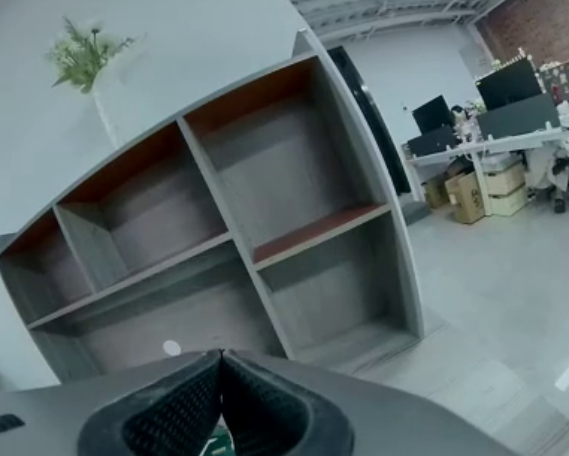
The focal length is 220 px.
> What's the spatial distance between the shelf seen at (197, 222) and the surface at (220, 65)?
about 359 millimeters
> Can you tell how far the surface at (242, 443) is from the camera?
about 80 millimeters
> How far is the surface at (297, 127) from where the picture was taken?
about 470 millimeters
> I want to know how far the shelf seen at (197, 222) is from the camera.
about 468 millimeters
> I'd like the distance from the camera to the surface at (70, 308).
about 318 millimeters
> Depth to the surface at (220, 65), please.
about 431 millimeters
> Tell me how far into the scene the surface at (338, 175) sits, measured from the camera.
about 491 millimeters
